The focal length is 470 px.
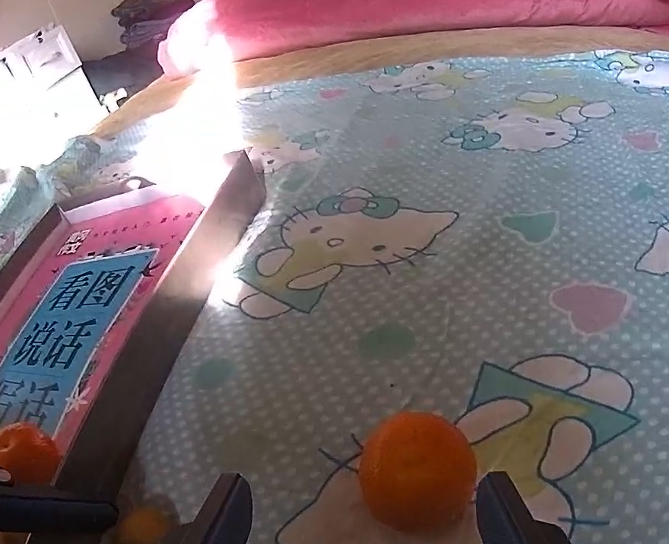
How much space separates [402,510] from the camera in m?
0.12

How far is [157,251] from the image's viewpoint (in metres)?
0.30

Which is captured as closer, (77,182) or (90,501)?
(90,501)

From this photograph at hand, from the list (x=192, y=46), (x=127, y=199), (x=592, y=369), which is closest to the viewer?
(x=592, y=369)

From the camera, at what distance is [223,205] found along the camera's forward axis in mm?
276

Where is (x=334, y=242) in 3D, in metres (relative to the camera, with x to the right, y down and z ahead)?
(0.000, -0.017, 0.261)

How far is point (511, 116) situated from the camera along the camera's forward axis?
12.81 inches

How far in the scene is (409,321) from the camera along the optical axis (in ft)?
0.66

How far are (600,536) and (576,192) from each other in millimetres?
189

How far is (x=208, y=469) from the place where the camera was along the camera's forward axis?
173mm

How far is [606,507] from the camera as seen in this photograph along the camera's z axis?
11.6 centimetres

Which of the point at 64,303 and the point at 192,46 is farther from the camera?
the point at 192,46

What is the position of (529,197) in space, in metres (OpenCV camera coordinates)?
(0.108, -0.045, 0.245)

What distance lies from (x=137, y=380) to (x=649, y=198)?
0.28m

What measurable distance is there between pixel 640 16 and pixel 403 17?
1.123 feet

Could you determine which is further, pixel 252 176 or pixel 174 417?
pixel 252 176

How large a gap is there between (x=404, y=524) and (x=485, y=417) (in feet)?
0.17

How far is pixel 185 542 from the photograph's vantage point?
0.264 feet

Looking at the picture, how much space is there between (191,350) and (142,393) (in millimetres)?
36

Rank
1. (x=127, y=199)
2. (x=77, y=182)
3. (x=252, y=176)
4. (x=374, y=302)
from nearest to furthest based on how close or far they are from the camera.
(x=374, y=302) < (x=252, y=176) < (x=127, y=199) < (x=77, y=182)

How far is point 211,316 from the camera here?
24.4cm

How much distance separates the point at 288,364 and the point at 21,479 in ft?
0.45

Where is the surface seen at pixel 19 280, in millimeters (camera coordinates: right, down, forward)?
(-277, -6, 344)
